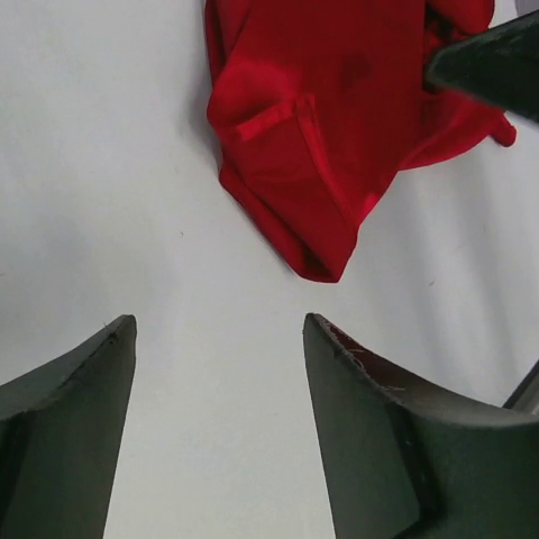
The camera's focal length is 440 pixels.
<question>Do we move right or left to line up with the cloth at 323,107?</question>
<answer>The cloth at 323,107? right.</answer>
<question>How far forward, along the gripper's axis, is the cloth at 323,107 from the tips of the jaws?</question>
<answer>About 6.2 inches along the axis.</answer>
